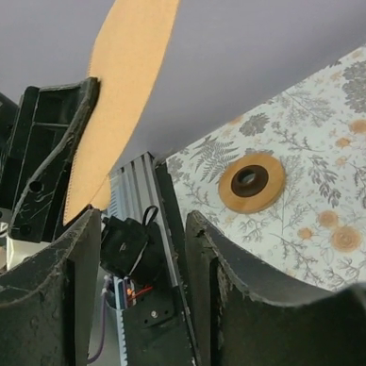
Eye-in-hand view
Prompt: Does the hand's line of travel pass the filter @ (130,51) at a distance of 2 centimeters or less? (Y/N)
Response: N.

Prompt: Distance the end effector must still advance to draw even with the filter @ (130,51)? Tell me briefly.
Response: 6 centimeters ahead.

